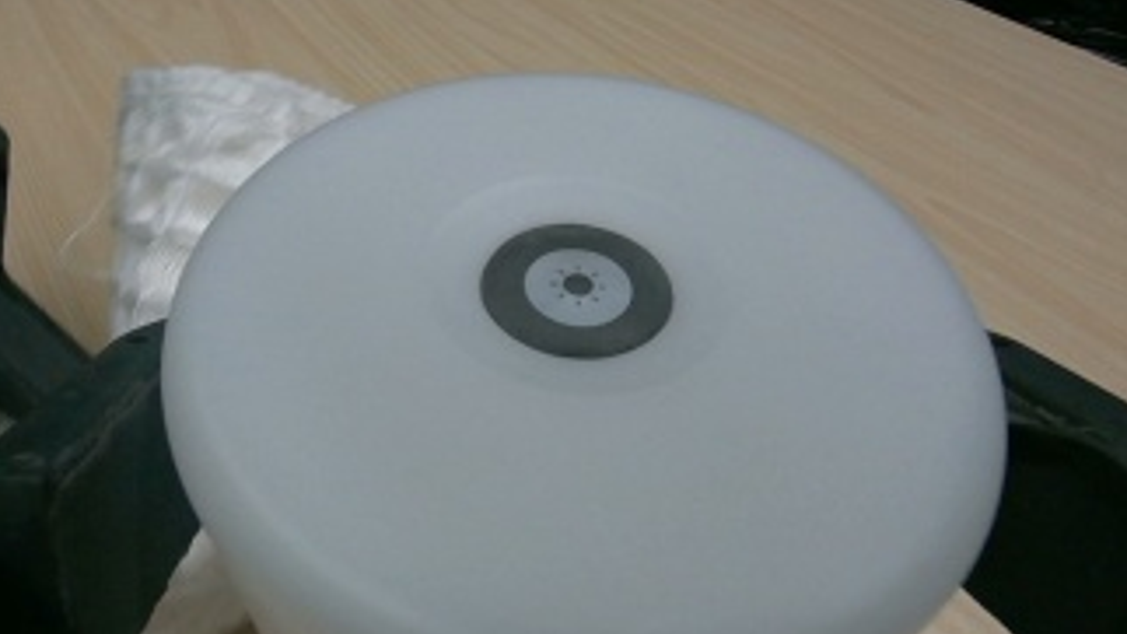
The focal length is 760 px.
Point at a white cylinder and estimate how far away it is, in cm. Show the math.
Pixel: (582, 394)
Opposite edges: (166, 395), (999, 395)
Size in the image = 999 - 166 = 833 px
Real size ≈ 6.5 cm
Distance from the camera = focal length × real size / size in the image = 760 × 6.5 / 833 = 5.9 cm
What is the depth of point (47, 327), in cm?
12.7
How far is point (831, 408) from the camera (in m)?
0.064
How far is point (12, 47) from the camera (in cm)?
34.3
